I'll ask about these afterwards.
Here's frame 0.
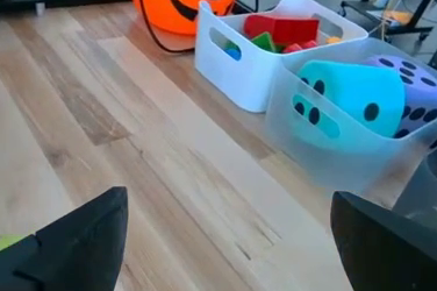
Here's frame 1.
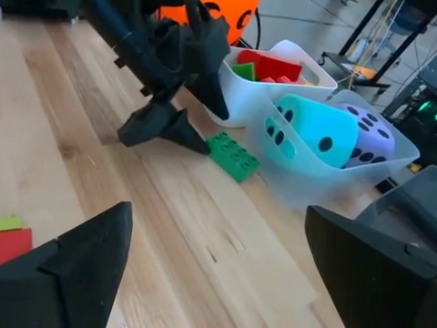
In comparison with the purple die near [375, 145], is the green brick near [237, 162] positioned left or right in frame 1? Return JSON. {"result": "left"}
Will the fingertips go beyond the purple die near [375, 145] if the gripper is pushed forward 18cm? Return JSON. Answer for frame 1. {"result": false}
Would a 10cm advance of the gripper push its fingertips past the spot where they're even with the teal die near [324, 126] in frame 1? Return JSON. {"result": false}
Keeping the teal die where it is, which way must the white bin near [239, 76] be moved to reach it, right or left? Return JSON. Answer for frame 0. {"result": "right"}
